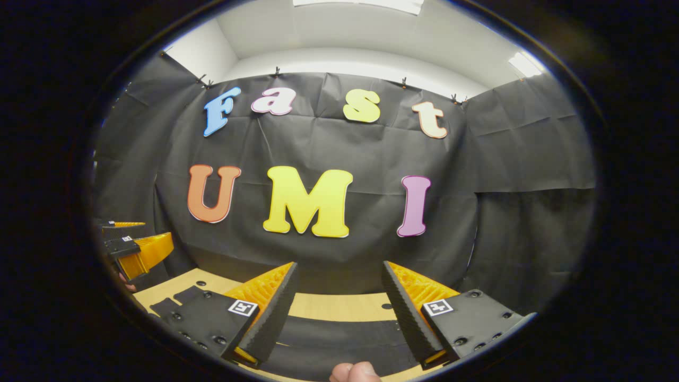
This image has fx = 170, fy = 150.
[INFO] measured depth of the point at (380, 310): 57.0 centimeters
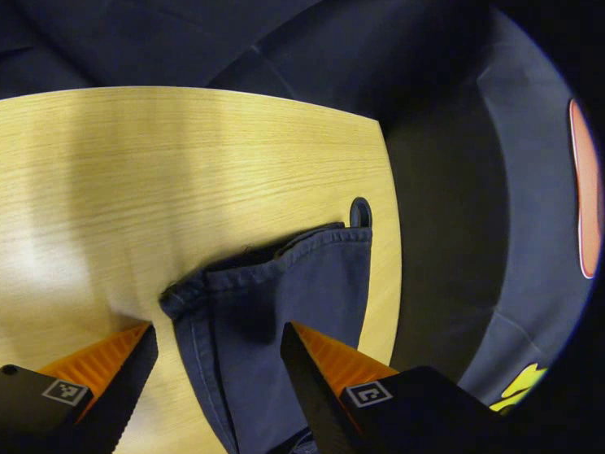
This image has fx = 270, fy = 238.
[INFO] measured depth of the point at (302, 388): 10.4 centimeters
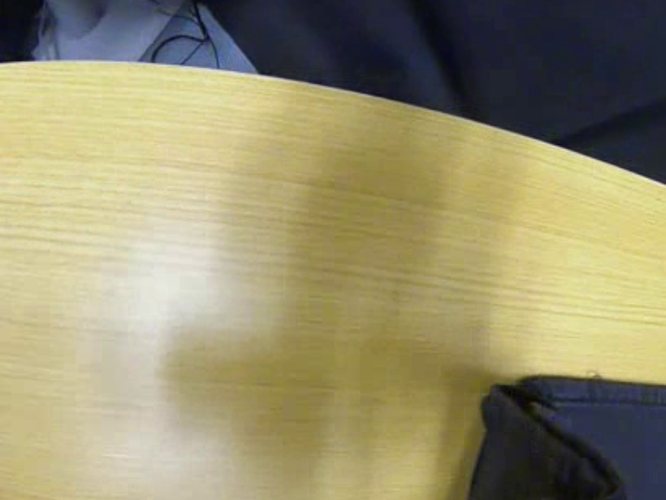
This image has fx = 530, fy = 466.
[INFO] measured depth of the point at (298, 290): 23.8 centimeters
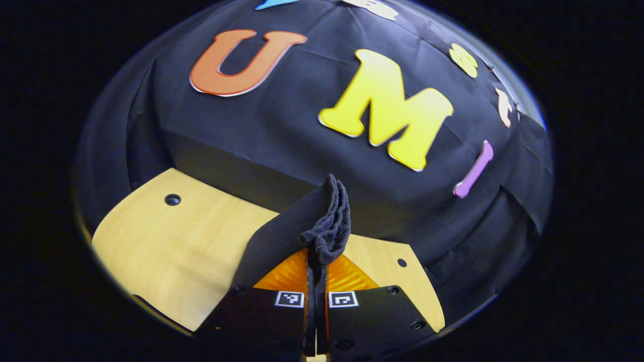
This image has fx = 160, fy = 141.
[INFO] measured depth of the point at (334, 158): 40.8 centimeters
